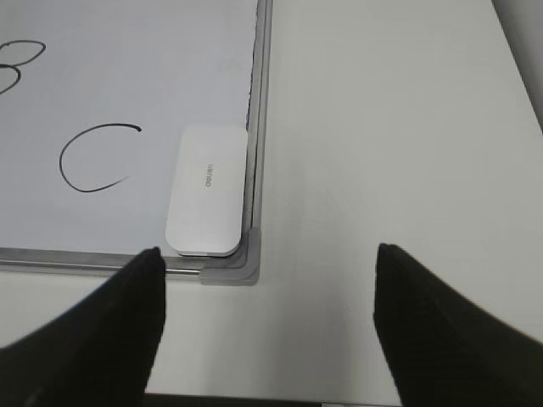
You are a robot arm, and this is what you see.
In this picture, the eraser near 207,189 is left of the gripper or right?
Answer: left
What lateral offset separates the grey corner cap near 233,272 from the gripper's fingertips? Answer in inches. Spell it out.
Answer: left one inch
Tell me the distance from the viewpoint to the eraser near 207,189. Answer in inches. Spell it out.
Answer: fourteen inches
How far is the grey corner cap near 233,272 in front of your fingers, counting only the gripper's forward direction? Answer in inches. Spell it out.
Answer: seven inches
